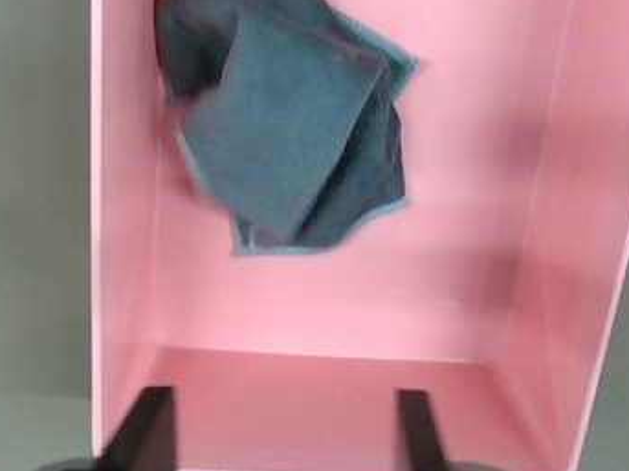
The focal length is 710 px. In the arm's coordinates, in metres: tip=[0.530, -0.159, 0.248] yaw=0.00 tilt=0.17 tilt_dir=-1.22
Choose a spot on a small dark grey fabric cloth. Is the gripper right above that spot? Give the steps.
Small dark grey fabric cloth: pixel (285, 85)
Where the gripper would land: (286, 195)
Gap right in the image ≈ 0.001 m
Gap up in the image ≈ 0.053 m
Image right, in the arm's axes = (cos(yaw), sin(yaw)) = (cos(0.00), sin(0.00)) = (1.000, 0.000)
Image up, in the arm's axes = (-sin(yaw), cos(yaw)) = (0.000, 1.000)
Move = gap right × image right + gap up × image up = 0.001 × (1.000, 0.000) + 0.053 × (0.000, 1.000) = (0.001, 0.053) m
Goal = tip + move = (0.530, -0.159) + (0.001, 0.053) = (0.531, -0.106) m
Distance to move = √(0.001² + 0.053²) = 0.053 m
Lined up (within 0.02 m)? 0.053 ≥ 0.02, so no
